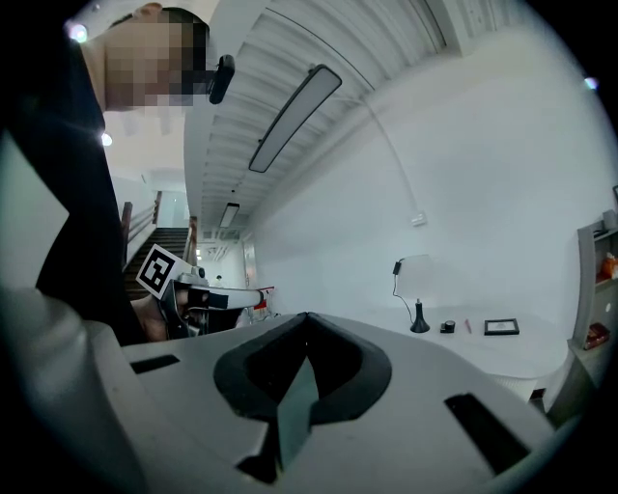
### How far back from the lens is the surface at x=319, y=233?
1561 mm.

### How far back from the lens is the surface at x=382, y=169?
987 mm.

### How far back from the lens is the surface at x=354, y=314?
1182 mm.

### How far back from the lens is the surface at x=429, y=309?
726 mm.

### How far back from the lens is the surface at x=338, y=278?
1341 mm.

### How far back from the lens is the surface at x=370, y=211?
1095 mm.

